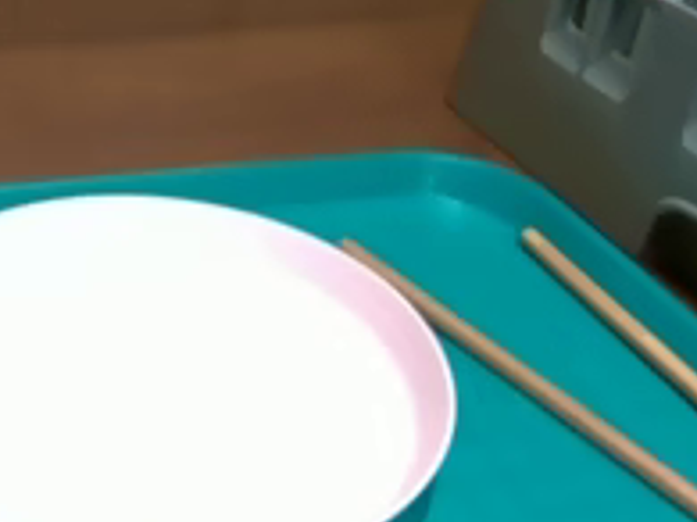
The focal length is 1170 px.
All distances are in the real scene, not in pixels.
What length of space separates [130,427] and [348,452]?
0.066m

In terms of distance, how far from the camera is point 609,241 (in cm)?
52.9

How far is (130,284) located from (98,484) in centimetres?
9.9

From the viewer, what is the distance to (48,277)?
15.85 inches

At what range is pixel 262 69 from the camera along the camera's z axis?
62.5 centimetres

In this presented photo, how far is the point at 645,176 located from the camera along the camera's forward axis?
20.22 inches

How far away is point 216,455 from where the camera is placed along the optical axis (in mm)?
353

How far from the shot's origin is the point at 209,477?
13.59 inches

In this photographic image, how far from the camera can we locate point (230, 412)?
0.372 m

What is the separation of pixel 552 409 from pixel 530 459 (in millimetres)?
27

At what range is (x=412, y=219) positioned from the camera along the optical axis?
50.6cm

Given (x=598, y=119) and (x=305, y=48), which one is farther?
(x=305, y=48)

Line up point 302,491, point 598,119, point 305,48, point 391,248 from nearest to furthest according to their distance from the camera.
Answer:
point 302,491 < point 391,248 < point 598,119 < point 305,48

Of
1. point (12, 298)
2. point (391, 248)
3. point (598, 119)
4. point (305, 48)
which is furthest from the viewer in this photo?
point (305, 48)

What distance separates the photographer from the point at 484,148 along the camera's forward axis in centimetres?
58.7

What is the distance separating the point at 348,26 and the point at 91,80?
0.183m

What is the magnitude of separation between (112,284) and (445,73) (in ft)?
0.992

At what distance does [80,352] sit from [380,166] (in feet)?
0.605

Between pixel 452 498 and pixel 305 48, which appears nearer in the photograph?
pixel 452 498

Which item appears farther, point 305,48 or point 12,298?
point 305,48

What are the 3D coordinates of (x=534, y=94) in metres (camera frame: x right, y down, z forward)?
(0.083, -0.078, 0.569)

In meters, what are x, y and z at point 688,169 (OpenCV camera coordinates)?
(0.130, -0.037, 0.495)

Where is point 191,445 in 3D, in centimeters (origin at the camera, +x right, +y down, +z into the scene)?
(-4.8, 5.6, 35.6)
